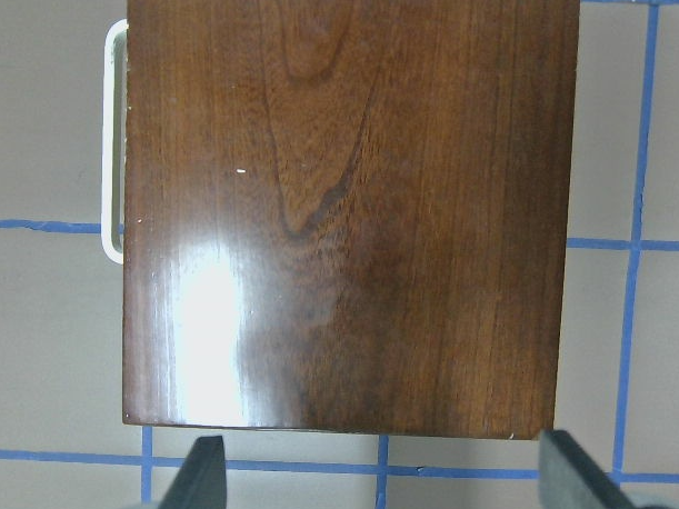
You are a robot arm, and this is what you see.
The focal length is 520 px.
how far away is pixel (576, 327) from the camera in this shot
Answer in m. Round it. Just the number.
0.52
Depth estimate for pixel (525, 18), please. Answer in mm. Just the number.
293
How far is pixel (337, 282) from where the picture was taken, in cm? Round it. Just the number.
30
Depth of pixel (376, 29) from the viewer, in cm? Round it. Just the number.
29
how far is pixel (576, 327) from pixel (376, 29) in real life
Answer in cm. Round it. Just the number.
37
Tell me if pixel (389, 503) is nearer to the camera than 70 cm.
yep
